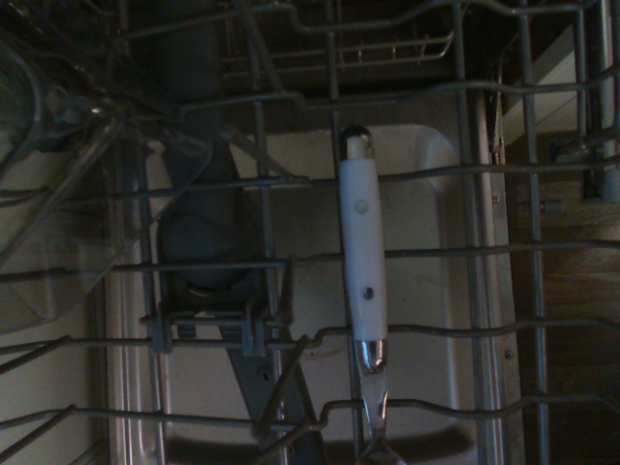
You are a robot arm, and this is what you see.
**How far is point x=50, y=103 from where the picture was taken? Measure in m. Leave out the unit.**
0.146

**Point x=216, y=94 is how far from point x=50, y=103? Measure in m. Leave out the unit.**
0.098

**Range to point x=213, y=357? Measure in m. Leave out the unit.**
0.615

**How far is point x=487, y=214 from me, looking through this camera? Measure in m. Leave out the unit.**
0.594

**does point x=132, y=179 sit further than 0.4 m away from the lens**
No.

